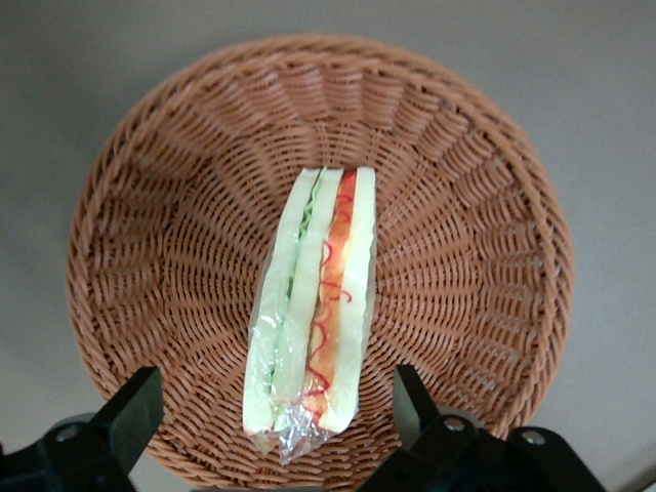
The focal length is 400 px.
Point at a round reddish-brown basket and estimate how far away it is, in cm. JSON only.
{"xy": [188, 187], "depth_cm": 26.4}
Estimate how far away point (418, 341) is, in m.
0.275
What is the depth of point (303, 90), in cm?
22.9
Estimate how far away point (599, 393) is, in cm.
29.3
